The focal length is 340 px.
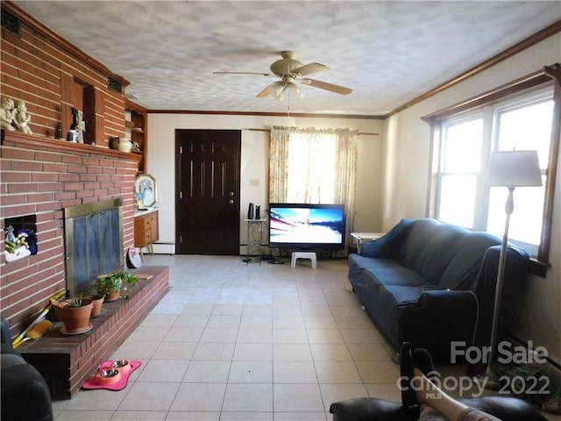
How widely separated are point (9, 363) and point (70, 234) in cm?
137

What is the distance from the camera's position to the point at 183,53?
2900 millimetres

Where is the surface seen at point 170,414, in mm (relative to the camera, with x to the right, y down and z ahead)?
(-622, 1152, 1903)

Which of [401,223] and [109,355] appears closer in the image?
[109,355]

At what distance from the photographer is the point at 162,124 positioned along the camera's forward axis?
18.4 ft

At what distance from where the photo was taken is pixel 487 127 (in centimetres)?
305

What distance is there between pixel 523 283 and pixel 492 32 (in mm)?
1810

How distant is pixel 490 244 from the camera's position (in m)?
2.53

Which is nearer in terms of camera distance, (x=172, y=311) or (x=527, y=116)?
(x=527, y=116)

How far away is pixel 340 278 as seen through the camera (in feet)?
15.1

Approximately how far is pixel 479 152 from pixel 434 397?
8.91 feet

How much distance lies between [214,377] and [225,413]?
37 cm

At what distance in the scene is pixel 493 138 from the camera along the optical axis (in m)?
3.02

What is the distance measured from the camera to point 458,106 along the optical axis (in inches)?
132

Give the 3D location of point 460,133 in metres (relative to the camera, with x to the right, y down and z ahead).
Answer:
(1.96, -0.84, 3.67)

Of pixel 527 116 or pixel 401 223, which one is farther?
pixel 401 223

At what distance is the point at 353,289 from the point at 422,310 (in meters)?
1.76

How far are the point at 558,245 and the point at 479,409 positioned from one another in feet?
5.00

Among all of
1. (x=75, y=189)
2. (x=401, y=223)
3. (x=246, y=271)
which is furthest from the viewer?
(x=246, y=271)

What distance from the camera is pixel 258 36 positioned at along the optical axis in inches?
99.0

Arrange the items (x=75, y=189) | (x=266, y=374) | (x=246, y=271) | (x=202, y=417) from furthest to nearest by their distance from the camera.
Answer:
(x=246, y=271) > (x=75, y=189) > (x=266, y=374) > (x=202, y=417)

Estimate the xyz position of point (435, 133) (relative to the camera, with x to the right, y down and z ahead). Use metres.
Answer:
(1.82, -0.90, 3.96)

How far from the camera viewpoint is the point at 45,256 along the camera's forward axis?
239cm
